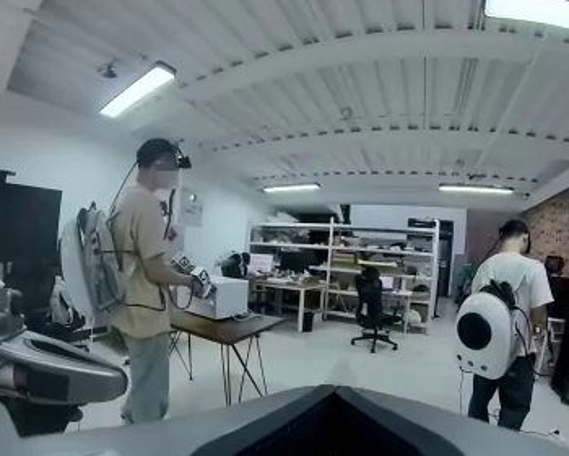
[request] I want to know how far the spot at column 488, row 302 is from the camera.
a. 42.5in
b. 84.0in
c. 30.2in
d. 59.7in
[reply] c
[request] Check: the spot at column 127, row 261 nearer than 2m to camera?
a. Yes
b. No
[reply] a
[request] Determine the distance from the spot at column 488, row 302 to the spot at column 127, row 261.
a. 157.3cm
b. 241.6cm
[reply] a
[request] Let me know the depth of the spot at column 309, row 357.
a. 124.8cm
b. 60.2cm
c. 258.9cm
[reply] c
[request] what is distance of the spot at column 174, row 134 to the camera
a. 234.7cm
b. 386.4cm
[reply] b
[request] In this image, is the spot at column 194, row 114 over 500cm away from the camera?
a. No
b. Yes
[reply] a
